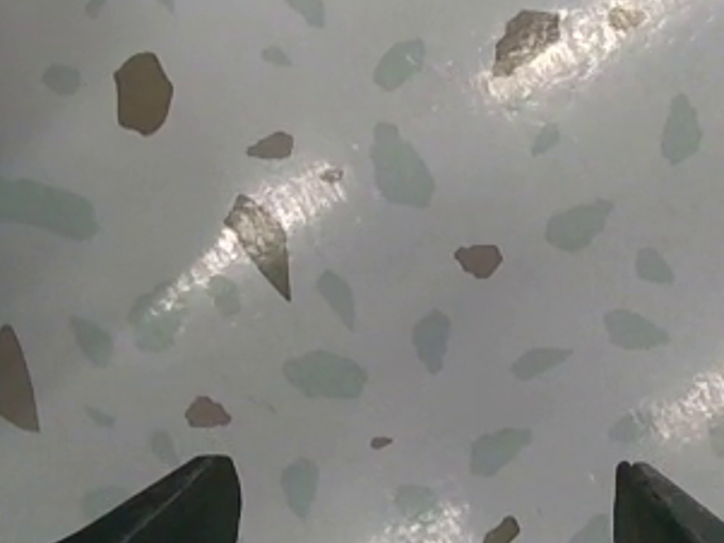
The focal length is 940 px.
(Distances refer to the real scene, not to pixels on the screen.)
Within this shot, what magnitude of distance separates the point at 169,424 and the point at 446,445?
7.0 centimetres

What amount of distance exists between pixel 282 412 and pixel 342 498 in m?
0.027

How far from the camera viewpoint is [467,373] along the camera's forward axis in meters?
0.230

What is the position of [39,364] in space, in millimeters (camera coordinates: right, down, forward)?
(-80, 24, 245)

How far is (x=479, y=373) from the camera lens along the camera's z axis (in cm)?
22.9

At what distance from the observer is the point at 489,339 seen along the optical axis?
0.228 m

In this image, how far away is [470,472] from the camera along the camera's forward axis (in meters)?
0.233

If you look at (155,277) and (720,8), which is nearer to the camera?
(720,8)

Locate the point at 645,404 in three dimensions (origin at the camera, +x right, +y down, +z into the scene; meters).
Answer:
(0.070, 0.033, 0.224)

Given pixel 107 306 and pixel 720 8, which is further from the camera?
pixel 107 306

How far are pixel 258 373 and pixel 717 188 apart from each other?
121mm

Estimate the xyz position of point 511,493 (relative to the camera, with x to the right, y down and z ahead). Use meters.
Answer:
(0.038, 0.056, 0.232)

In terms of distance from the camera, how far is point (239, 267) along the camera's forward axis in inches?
9.25

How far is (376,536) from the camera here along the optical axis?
0.238m

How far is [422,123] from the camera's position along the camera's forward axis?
0.224 metres

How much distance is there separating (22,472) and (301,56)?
12.8 centimetres

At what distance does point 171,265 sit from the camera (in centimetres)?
23.7

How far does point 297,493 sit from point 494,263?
7.7 centimetres

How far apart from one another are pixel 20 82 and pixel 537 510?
0.537 feet

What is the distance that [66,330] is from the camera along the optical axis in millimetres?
243
